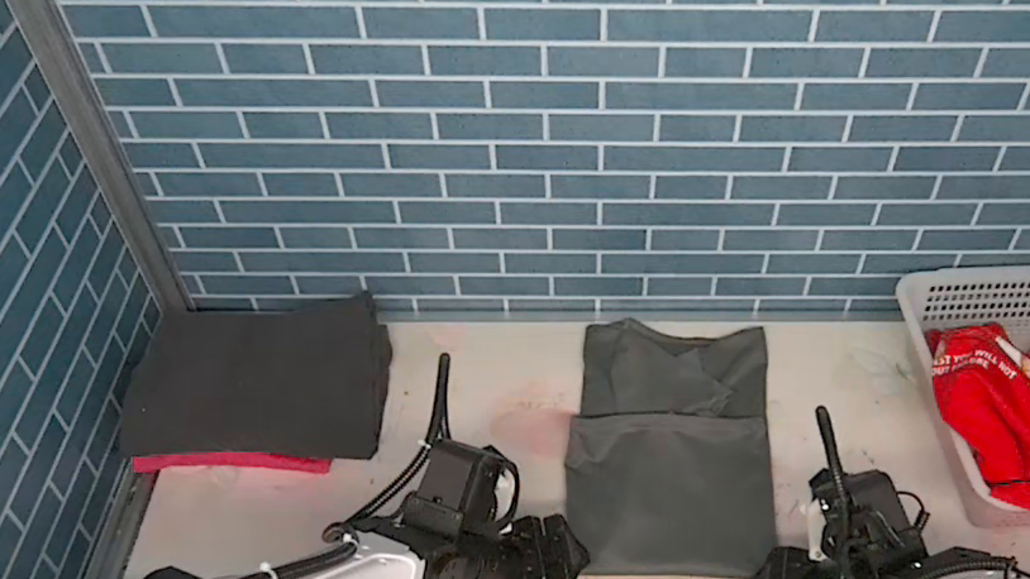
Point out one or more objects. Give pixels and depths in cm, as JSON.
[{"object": "white plastic laundry basket", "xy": [930, 302], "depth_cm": 116.4}, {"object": "folded dark grey t shirt", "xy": [318, 363], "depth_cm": 112.8}]
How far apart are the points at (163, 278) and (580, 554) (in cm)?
67.2
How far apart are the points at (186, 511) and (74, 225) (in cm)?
34.0
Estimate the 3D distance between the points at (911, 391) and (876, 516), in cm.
47.0
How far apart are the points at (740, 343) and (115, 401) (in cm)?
76.1
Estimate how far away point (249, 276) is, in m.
1.224
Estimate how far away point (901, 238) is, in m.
1.181
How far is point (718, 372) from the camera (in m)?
1.165
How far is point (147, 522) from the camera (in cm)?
104.8
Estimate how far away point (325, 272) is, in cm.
122.1
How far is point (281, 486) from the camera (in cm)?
106.4
